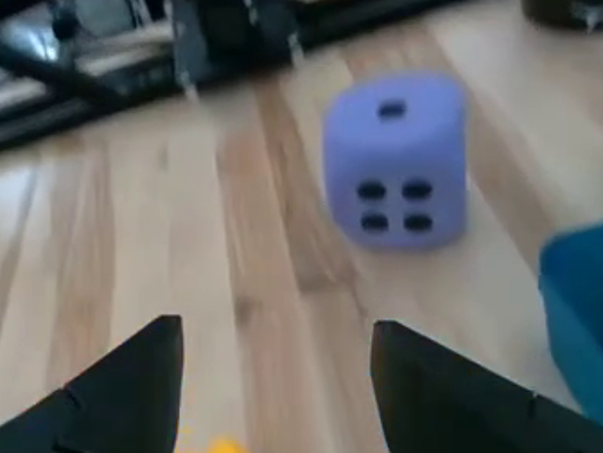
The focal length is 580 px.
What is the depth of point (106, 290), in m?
0.427
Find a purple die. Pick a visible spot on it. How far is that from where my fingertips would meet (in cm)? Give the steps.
Where the fingertips would meet: at (279, 341), depth ≈ 10.9 cm
Purple die: at (395, 119), depth ≈ 32.9 cm
Ahead = object depth - fingertip depth = 32.9 - 10.9 = 22.0 cm
Right of the fingertips ≈ 8.7 cm
Down from the fingertips ≈ -8.7 cm
Total distance = sqrt(ahead^2 + right^2 + down^2) = sqrt(22.0^2 + 8.7^2 + (-8.7)^2) = 25.2 cm
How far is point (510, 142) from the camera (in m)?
0.403
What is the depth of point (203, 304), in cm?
38.9
